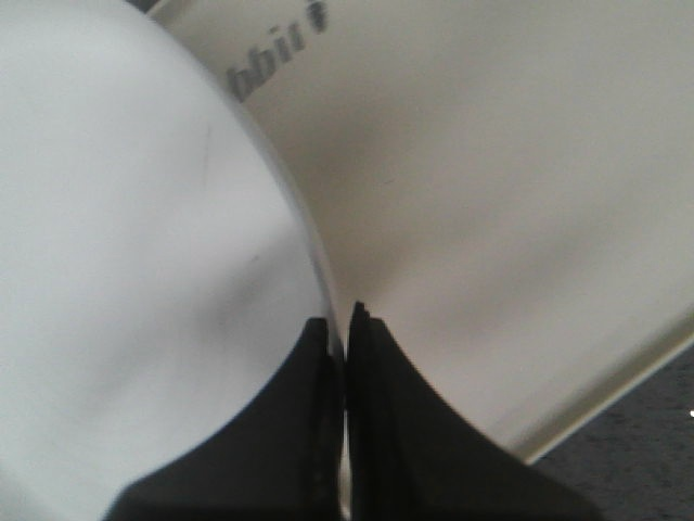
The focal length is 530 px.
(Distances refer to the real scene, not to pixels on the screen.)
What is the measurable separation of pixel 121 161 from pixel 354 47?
121mm

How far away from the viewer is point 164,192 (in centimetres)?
15.9

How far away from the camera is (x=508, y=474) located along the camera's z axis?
6.3 cm

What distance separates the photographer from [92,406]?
7.03 inches

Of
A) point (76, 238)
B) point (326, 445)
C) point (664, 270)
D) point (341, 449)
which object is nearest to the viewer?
point (326, 445)

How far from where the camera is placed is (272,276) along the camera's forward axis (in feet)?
0.526

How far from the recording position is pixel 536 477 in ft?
0.207

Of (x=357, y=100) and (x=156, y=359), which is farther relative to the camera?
(x=357, y=100)

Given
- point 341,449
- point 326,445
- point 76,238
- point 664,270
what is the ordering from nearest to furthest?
point 326,445 < point 341,449 < point 76,238 < point 664,270

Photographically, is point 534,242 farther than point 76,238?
Yes

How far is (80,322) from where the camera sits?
0.568ft

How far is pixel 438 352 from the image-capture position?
0.233 metres

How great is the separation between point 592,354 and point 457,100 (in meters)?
0.122

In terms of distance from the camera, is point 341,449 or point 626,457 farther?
point 626,457

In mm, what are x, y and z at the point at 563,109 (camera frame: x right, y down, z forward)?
(90, -53, 225)

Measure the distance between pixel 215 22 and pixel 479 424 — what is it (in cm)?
21.7

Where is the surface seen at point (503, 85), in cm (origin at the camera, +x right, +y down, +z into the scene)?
(6.7, -6.4, 22.8)

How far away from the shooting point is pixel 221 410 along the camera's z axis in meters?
0.169

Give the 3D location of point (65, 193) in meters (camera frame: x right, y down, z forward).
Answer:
(-0.085, -0.013, 0.162)

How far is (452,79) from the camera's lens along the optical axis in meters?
0.232

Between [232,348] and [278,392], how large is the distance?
8.4 cm

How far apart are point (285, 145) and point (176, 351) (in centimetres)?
11.0

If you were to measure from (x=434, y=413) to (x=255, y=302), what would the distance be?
0.303ft
